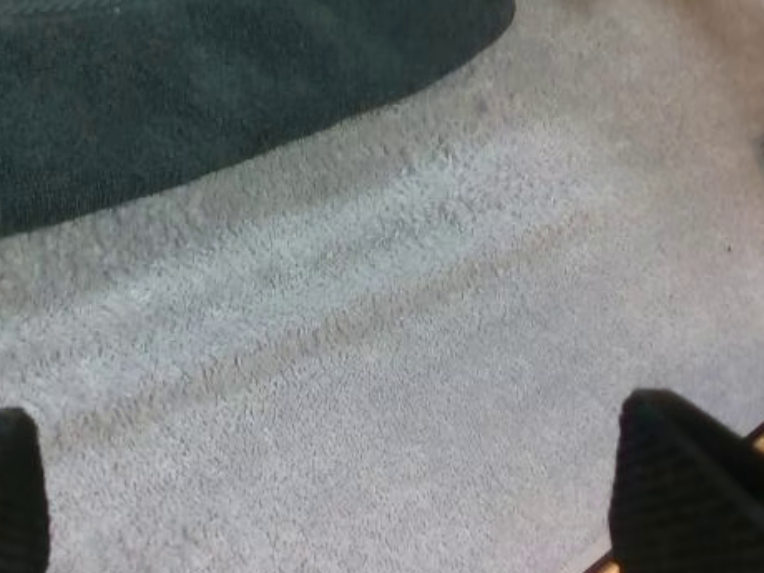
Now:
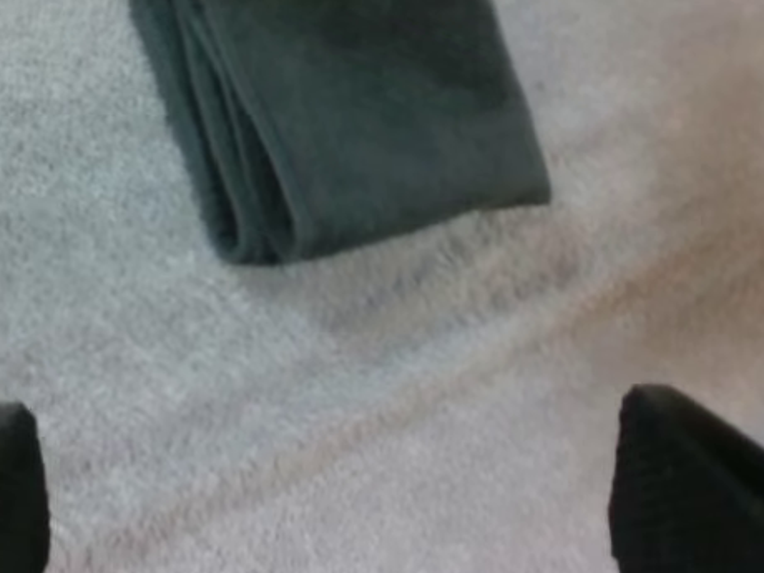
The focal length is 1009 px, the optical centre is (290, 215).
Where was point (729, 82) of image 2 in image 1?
[689, 36]
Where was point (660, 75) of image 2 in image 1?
[618, 27]
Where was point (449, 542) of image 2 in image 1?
[405, 443]
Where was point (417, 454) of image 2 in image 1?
[374, 362]
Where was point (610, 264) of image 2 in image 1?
[567, 199]
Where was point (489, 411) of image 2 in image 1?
[445, 327]
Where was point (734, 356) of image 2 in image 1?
[693, 289]
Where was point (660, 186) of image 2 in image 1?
[617, 130]
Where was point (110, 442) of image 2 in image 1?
[78, 335]
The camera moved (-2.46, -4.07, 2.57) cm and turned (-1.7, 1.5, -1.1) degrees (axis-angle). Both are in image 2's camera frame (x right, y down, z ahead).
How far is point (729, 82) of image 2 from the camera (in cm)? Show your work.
Same point in image 1: (689, 36)
Lens distortion: small
With the camera's turn undone = (689, 36) rotated by (1.7, -1.5, 1.1) degrees = (665, 14)
Disparity in y = 14 - 82 = -68 px
Pixels from centre = 14 - 215 = -201 px
Depth = (focal length * move down - pixels from centre * move ahead) / disparity = (1009 * (-4.07) - (-201) * 2.57) / (-68) = (-4106.63 - (-516.57)) / (-68) = -3590.06 / (-68) = 52.8 cm
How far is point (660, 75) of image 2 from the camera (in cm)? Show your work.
Same point in image 1: (618, 27)
Lens distortion: small
With the camera's turn undone = (618, 27) rotated by (1.7, -1.5, 1.1) degrees = (595, 4)
Disparity in y = 4 - 75 = -71 px
Pixels from centre = 4 - 215 = -211 px
Depth = (focal length * move down - pixels from centre * move ahead) / disparity = (1009 * (-4.07) - (-211) * 2.57) / (-71) = (-4106.63 - (-542.27)) / (-71) = -3564.36 / (-71) = 50.2 cm
